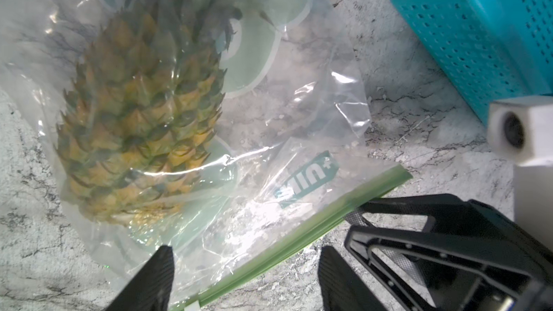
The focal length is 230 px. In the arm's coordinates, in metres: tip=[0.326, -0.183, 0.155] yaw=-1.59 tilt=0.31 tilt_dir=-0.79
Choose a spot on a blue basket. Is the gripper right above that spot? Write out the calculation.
Blue basket: pixel (496, 3)
Spot straight below the gripper: (210, 141)
Error right in the image ≈ 0.164 m
Error up in the image ≈ 0.103 m
Image right, in the arm's axes = (cos(yaw), sin(yaw)) = (cos(-1.59), sin(-1.59)) = (-0.019, -1.000)
Image up, in the arm's axes = (-sin(yaw), cos(yaw)) = (1.000, -0.019)
Move = error right · image right + error up · image up = 0.164 · (-0.019, -1.000) + 0.103 · (1.000, -0.019) = (0.100, -0.166) m
Target = tip + move = (0.326, -0.183) + (0.100, -0.166) = (0.426, -0.349) m
Length of the move = √(0.100² + (-0.166)²) = 0.194 m
Lined up (within 0.02 m)? 0.194 ≥ 0.02, so no
